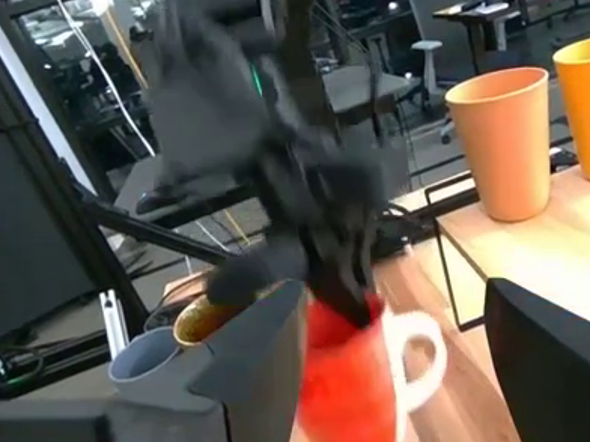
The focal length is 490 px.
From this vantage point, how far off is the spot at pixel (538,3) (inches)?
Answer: 91.3in
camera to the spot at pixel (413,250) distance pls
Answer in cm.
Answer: 76.2cm
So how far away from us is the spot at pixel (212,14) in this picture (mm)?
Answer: 242mm
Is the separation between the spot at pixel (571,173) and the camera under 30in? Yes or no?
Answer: yes
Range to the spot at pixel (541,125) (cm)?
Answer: 39.2cm
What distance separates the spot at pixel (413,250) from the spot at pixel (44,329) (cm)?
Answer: 297.8cm
